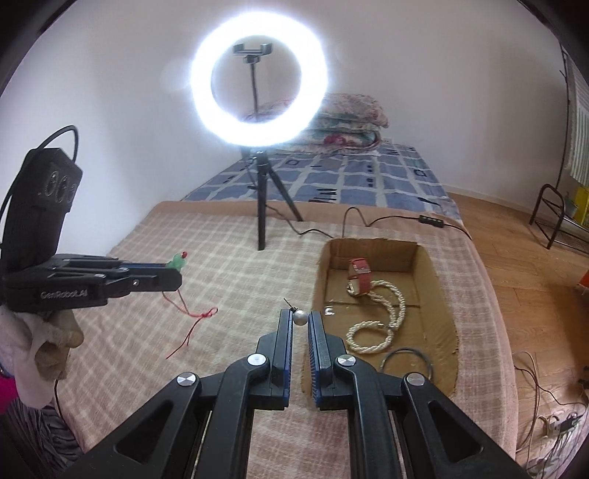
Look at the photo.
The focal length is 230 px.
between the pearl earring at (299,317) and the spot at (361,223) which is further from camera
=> The spot at (361,223)
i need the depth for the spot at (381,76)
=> ~41.8 in
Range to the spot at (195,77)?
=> ~11.9 in
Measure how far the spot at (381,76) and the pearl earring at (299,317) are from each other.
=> ~64.1 in
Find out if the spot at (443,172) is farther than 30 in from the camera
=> Yes
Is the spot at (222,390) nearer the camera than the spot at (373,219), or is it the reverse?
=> The spot at (222,390)
